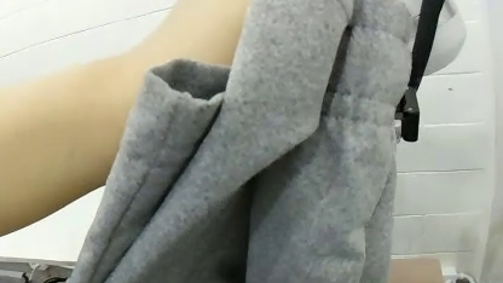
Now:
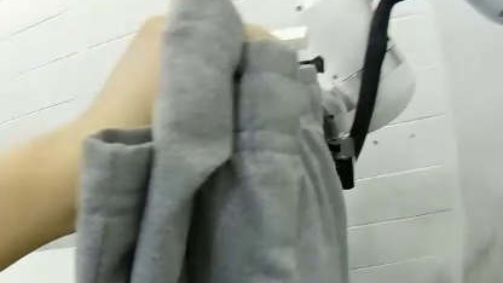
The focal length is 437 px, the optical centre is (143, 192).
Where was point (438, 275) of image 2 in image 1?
[463, 233]
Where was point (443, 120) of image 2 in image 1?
[483, 77]
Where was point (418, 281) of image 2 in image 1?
[444, 236]
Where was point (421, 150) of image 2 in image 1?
[459, 105]
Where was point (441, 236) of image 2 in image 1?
[471, 194]
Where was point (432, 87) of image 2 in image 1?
[475, 43]
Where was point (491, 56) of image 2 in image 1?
out of view
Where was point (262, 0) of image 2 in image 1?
out of view
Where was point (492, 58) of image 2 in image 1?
out of view
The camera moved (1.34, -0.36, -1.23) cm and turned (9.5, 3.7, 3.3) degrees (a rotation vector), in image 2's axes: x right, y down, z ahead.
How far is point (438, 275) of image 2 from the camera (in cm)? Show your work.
In image 1: (463, 233)
Lens distortion: too large to triangulate
Depth ≈ 151.1 cm
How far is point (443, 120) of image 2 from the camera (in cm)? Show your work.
In image 1: (483, 77)
Lens distortion: too large to triangulate
Depth ≈ 134.6 cm
